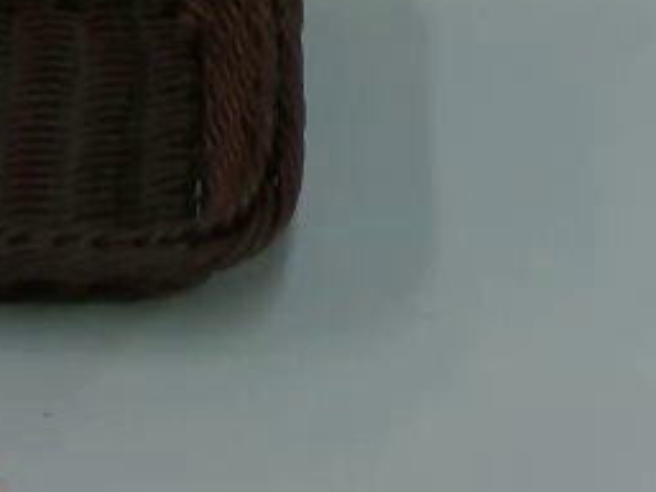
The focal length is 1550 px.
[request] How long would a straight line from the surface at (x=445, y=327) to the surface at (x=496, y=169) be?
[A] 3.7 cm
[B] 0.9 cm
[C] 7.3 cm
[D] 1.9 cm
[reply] C
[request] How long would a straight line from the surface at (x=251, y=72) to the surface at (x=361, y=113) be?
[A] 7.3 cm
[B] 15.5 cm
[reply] A
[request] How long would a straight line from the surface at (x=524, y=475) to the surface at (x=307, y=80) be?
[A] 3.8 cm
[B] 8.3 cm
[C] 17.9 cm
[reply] C
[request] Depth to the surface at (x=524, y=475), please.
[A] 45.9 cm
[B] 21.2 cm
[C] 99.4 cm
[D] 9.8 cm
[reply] A
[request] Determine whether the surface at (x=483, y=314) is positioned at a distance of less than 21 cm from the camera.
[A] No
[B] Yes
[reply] A
